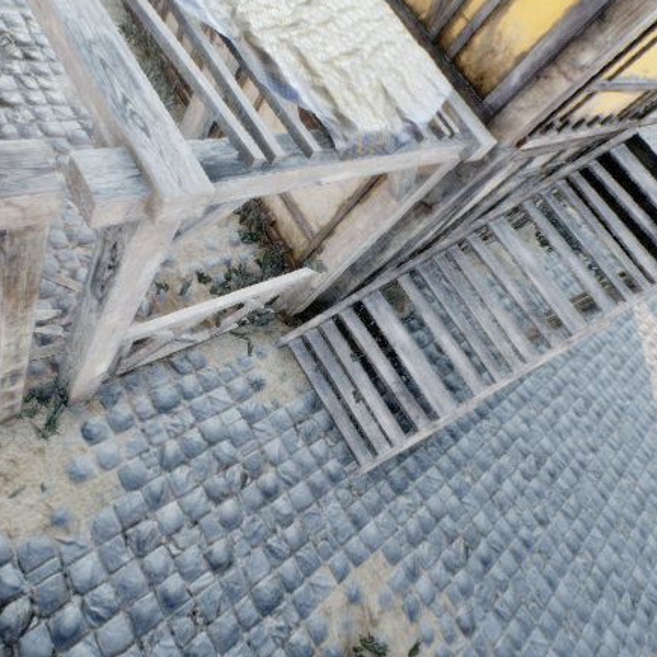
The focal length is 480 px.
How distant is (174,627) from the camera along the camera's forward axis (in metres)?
3.91

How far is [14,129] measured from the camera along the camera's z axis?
5024 millimetres

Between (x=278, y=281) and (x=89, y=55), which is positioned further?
(x=278, y=281)

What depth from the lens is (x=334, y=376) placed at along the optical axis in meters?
5.67

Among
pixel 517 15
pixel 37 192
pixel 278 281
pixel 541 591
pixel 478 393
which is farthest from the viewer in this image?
pixel 541 591

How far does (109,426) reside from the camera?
427 centimetres

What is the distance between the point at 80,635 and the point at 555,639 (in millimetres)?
5163

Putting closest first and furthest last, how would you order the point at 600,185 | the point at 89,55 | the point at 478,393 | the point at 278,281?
the point at 89,55
the point at 278,281
the point at 478,393
the point at 600,185

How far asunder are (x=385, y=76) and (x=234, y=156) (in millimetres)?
1580

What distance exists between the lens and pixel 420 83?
354 centimetres

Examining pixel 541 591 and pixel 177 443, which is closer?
pixel 177 443

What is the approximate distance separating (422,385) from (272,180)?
371 cm

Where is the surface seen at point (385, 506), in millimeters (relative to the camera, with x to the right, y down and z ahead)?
(601, 1944, 5525)

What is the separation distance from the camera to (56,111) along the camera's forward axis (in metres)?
5.44

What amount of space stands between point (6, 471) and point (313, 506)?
2.83 meters

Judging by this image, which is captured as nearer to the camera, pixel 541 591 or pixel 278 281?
pixel 278 281

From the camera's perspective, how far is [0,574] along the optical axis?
342cm

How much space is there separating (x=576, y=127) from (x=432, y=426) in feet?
11.0

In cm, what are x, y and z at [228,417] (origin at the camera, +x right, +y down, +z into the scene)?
(-104, 91, 495)

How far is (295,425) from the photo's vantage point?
17.5 ft

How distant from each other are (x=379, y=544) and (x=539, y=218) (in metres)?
4.21

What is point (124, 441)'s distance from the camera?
14.1ft

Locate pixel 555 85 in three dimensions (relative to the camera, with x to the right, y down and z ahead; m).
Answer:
(1.67, -1.82, 3.70)
